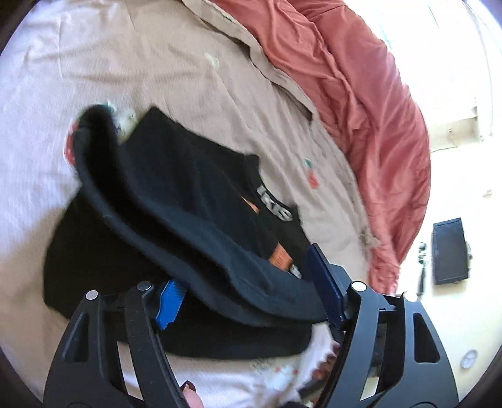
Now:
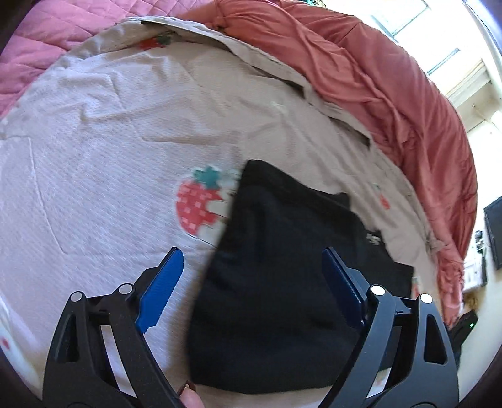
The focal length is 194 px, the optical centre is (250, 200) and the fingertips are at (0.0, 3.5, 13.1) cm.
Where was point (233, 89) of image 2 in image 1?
[167, 36]
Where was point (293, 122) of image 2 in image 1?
[221, 75]
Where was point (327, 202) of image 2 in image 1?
[226, 158]
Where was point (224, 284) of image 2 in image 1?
[90, 217]
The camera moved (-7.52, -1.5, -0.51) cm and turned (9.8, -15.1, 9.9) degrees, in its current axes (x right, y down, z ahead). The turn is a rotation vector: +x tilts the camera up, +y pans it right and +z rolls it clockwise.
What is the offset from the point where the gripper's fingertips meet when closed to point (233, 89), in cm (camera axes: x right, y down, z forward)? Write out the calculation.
Match in image 1: (167, 36)
Lens distortion: too large to triangulate
Depth by eye ≈ 26.6 cm
Right of the camera ≈ -2.7 cm
Down from the camera ≈ -17.3 cm
From the fingertips = (right, down, depth) - fingertips = (-2.7, -17.3, 26.6) - (0.0, 3.5, 13.1) = (-2.7, -20.8, 13.5) cm
Would the fingertips close on that exact spot? no
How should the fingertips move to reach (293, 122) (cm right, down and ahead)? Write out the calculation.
Match in image 1: (221, 75)
Lens distortion: too large to triangulate
Depth by eye ≈ 30.3 cm
Right of the camera ≈ 7.3 cm
Down from the camera ≈ -13.1 cm
From the fingertips = (right, down, depth) - fingertips = (7.3, -13.1, 30.3) - (0.0, 3.5, 13.1) = (7.3, -16.6, 17.2) cm
Would the fingertips close on that exact spot? no
